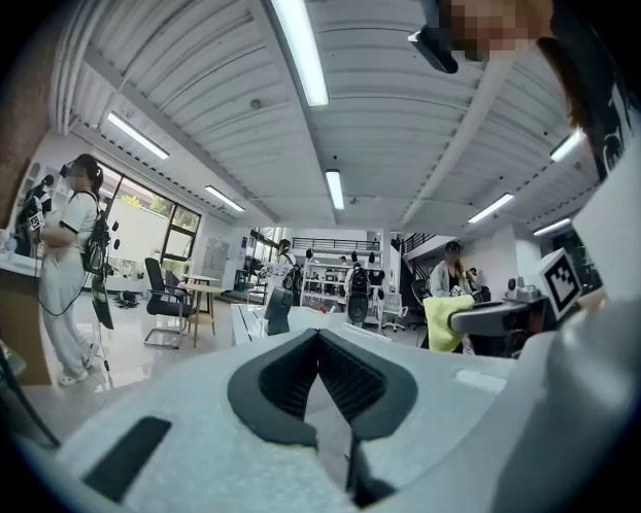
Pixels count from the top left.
**Question:** Does the gap between the lens and the cloth located at column 442, row 320 exceed 0.07 m? Answer yes or no.
**Answer:** Yes.

**Question:** How far is the point at column 379, row 276 from where the picture was taken? Use m.
**Answer:** About 3.57 m.

**Question:** What's the depth to the point at column 208, row 240? Use m.
**Answer:** About 3.87 m.

**Question:** Checking: how far is the point at column 223, row 171 from my camera right now? Use m.
**Answer:** About 2.49 m.

**Question:** Do you think the point at column 449, row 175 or the point at column 284, row 265 is closer to the camera?
**Answer:** The point at column 284, row 265.

